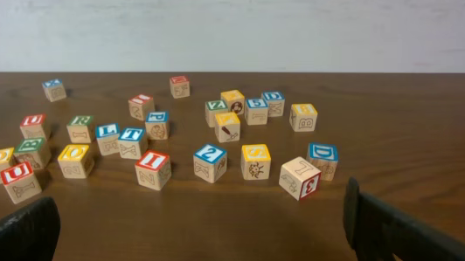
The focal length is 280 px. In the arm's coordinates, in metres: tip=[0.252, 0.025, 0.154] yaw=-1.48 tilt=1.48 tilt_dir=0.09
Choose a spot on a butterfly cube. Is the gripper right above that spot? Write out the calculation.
Butterfly cube: at (154, 163)
Going straight down, the gripper lands: below the image
Gap right in the image ~ -0.058 m
Gap up in the image ~ 0.189 m
Image right, in the arm's axes = (cos(yaw), sin(yaw)) = (cos(-1.48), sin(-1.48)) = (0.091, -0.996)
Image up, in the arm's axes = (-sin(yaw), cos(yaw)) = (0.996, 0.091)
Move = gap right * image right + gap up * image up = -0.058 * (0.091, -0.996) + 0.189 * (0.996, 0.091) = (0.183, 0.075) m
Target = tip + move = (0.252, 0.025) + (0.183, 0.075) = (0.435, 0.100) m
Length of the move = sqrt(0.183**2 + 0.075**2) = 0.198 m
Lined up (within 0.02 m)? 0.198 >= 0.02, so no
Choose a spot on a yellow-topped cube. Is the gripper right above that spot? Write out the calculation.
Yellow-topped cube: at (255, 154)
Going straight down, the gripper lands: below the image
Gap right in the image ~ 0.057 m
Gap up in the image ~ 0.200 m
Image right, in the arm's axes = (cos(yaw), sin(yaw)) = (cos(-1.48), sin(-1.48)) = (0.091, -0.996)
Image up, in the arm's axes = (-sin(yaw), cos(yaw)) = (0.996, 0.091)
Move = gap right * image right + gap up * image up = 0.057 * (0.091, -0.996) + 0.200 * (0.996, 0.091) = (0.204, -0.039) m
Target = tip + move = (0.252, 0.025) + (0.204, -0.039) = (0.456, -0.014) m
Length of the move = sqrt(0.204**2 + (-0.039)**2) = 0.208 m
Lined up (within 0.02 m)? 0.208 >= 0.02, so no
